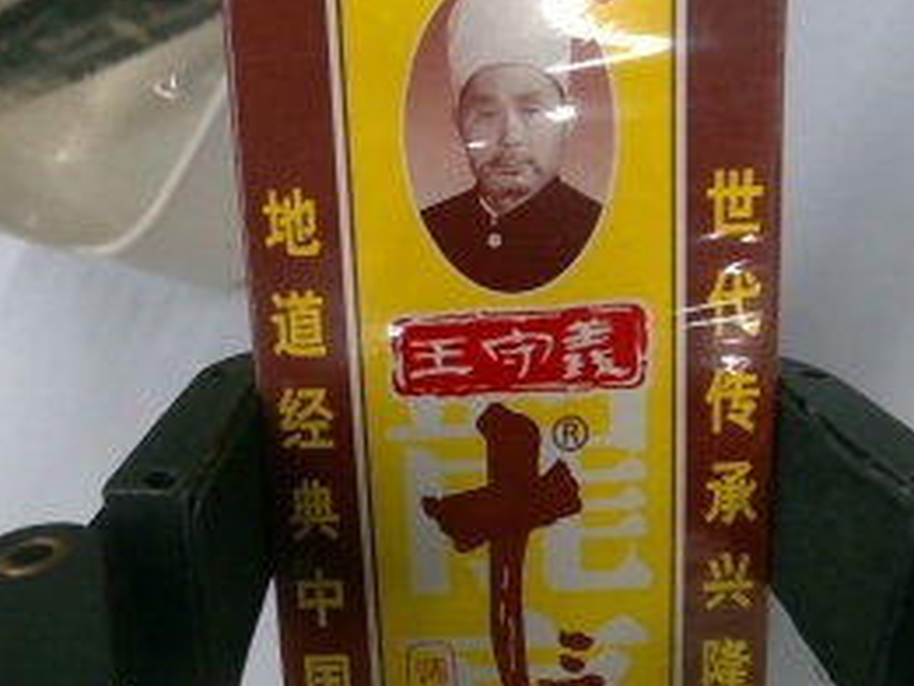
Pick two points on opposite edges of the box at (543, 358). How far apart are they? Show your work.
Actual span: about 5.2 cm
Edges: (257, 358), (775, 358)
Span in pixels = 775 - 257 = 518 px
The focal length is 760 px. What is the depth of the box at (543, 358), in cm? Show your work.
Depth = focal length * actual span / span in pixels = 760 * 5.2 / 518 = 7.6 cm
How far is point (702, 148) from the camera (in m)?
0.073
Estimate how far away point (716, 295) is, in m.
0.075
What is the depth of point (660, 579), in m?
0.080
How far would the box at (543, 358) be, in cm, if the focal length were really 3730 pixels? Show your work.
Depth = focal length * actual span / span in pixels = 3730 * 5.2 / 518 = 37.4 cm
